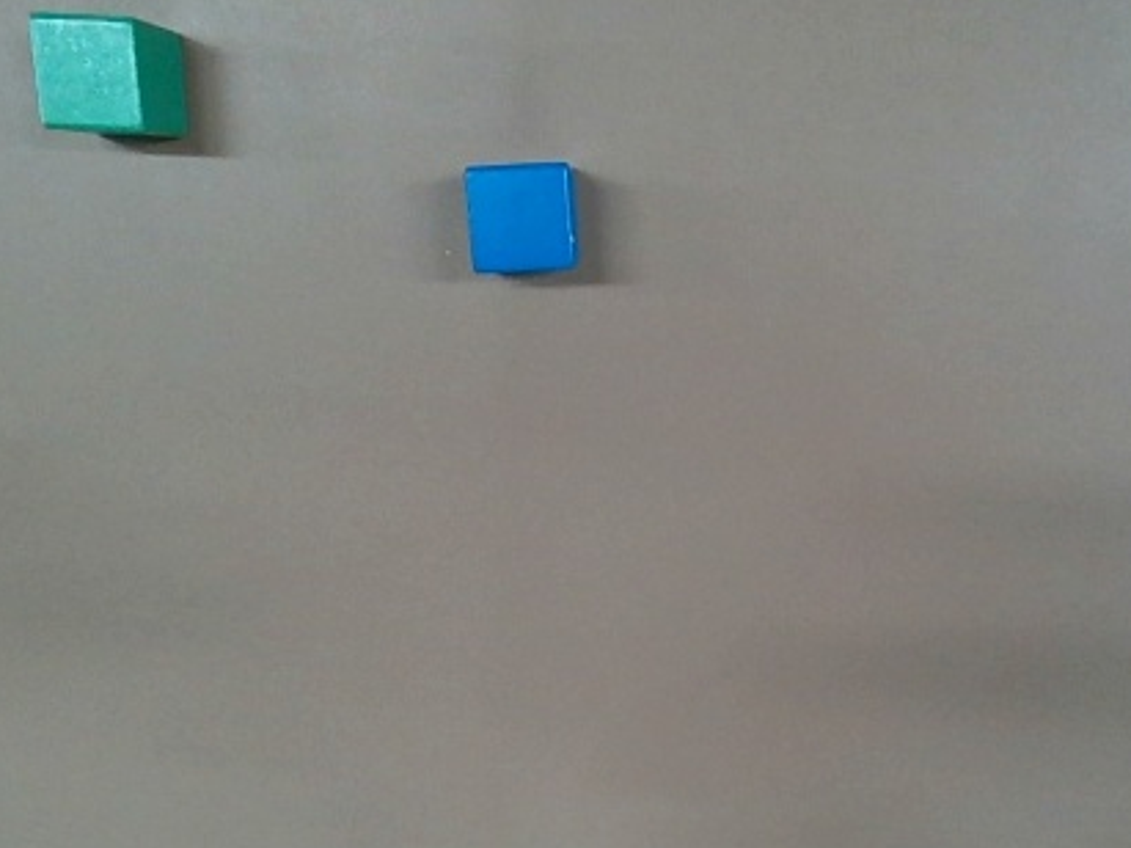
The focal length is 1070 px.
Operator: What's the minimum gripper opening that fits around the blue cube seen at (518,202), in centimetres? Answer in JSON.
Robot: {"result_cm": 5.1}
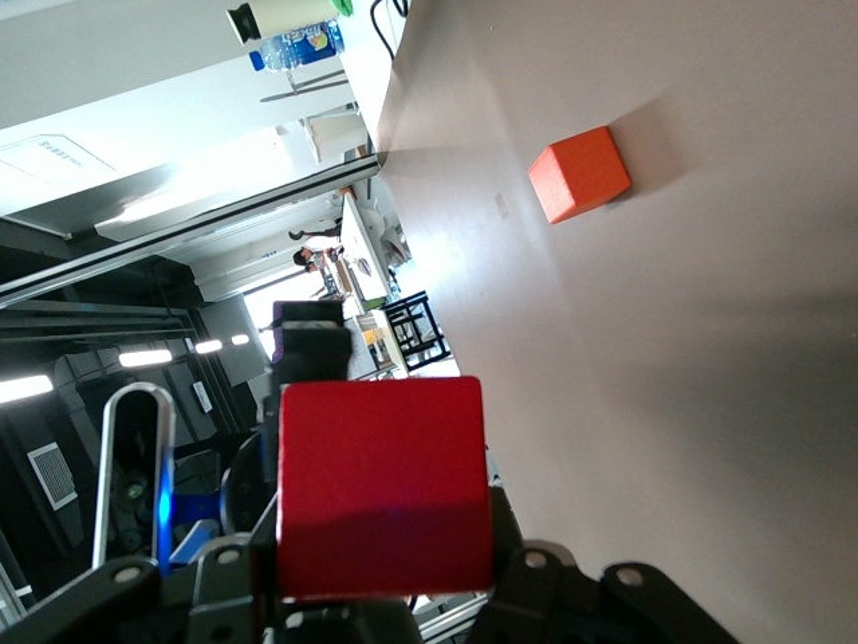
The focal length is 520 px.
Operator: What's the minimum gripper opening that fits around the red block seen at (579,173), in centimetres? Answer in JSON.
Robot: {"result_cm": 6.3}
